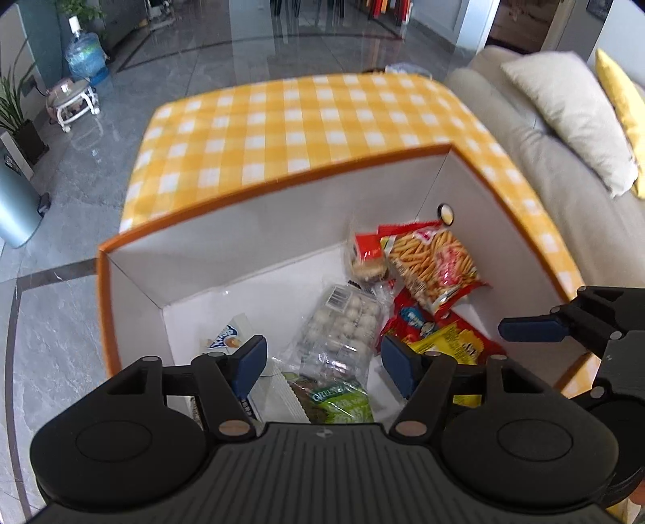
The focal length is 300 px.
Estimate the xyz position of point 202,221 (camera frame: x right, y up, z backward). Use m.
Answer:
(-0.083, 0.033, -0.191)

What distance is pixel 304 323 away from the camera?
0.253m

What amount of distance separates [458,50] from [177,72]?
1905mm

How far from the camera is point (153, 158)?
35.1 centimetres

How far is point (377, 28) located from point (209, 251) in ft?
8.237

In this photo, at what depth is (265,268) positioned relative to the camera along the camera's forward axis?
280mm

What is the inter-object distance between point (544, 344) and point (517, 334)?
0.149 ft

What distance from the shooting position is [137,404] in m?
0.060

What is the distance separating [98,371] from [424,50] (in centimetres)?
248.8

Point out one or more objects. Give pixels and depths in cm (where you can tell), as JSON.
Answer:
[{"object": "orange-rimmed white box", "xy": [262, 190], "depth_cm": 19.3}, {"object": "yellow checked tablecloth", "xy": [302, 117], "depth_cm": 40.5}, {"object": "yellow packet", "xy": [448, 343], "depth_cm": 21.4}, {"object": "water bottle", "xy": [85, 57]}, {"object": "green packet", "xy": [343, 399], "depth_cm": 19.1}, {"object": "small cake", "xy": [365, 258], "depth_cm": 24.9}]

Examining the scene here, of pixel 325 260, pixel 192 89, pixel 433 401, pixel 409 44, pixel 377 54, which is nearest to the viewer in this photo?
pixel 433 401

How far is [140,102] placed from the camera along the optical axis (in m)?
1.120

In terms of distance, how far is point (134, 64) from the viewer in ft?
4.544

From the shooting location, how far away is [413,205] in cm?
29.2

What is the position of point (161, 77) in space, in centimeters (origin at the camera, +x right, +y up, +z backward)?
(-91.9, 107.9, -125.0)

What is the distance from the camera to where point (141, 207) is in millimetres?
312

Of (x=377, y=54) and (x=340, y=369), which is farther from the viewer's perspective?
(x=377, y=54)

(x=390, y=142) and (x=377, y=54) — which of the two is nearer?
(x=390, y=142)
